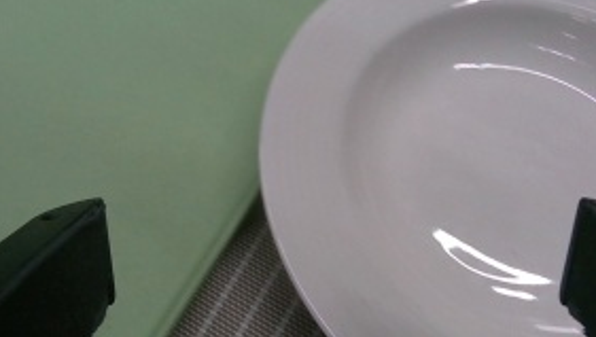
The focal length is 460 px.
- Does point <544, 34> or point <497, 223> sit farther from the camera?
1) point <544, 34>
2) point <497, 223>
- 1
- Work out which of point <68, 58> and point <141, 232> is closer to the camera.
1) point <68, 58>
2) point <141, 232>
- 2
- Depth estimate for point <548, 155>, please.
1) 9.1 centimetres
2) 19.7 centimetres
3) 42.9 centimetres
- 2
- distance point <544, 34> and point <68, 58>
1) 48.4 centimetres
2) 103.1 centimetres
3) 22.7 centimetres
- 3
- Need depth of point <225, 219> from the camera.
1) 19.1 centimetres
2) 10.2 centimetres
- 1
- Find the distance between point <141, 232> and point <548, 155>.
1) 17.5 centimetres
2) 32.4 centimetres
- 1
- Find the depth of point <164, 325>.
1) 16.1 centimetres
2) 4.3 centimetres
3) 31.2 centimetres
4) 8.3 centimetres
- 1
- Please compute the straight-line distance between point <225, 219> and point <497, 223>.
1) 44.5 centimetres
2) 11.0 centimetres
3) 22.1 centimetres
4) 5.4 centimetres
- 2
